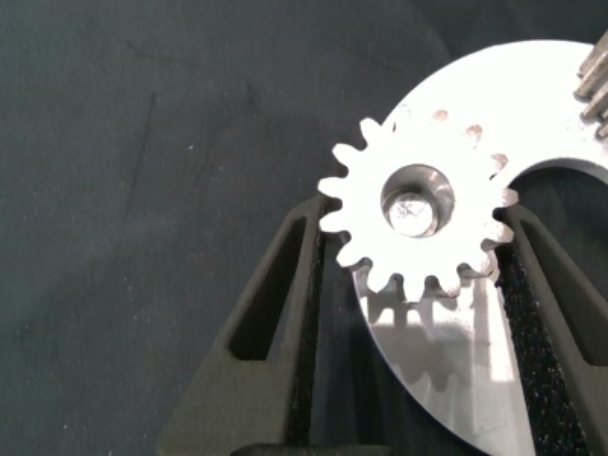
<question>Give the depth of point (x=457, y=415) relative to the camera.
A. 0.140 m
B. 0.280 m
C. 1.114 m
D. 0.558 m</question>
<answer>A</answer>
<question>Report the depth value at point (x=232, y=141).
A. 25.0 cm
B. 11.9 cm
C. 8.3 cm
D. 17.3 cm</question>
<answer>D</answer>
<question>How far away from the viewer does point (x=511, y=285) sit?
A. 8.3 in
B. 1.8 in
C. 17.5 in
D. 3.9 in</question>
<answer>D</answer>
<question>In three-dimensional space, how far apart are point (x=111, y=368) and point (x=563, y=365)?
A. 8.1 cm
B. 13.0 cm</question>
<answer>B</answer>
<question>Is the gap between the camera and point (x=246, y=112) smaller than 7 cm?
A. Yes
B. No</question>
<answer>B</answer>
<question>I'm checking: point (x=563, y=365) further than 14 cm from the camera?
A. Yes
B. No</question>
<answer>B</answer>
